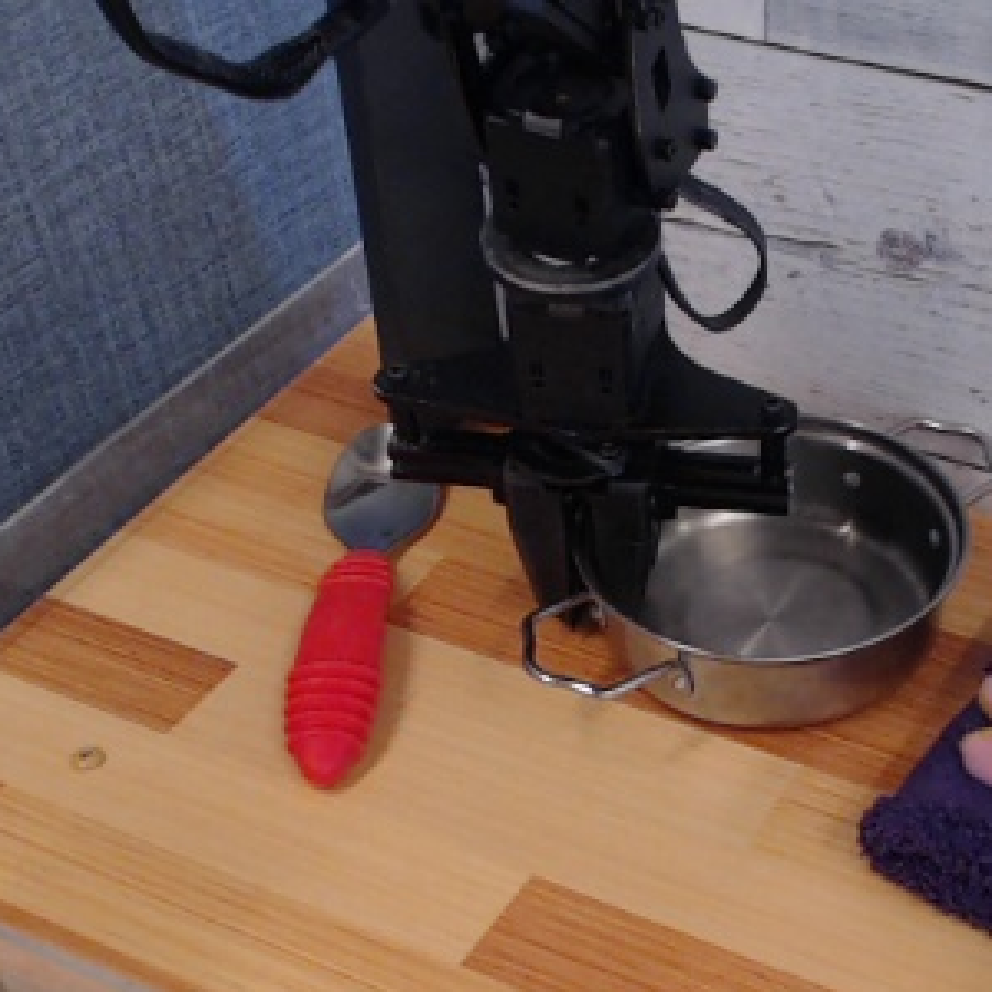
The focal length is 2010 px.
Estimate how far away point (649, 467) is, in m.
0.49
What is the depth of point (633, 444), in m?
0.49
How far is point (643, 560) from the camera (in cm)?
50.4
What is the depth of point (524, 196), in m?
0.43
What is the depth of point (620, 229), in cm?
43.4
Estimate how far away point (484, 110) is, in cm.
43.1
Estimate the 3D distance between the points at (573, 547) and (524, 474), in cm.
4.5
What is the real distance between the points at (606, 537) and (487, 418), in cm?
4.2
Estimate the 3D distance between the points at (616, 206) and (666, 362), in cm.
6.7
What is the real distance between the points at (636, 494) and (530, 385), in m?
0.04
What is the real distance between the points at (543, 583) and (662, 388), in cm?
6.2
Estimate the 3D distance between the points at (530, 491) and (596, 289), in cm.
6.7
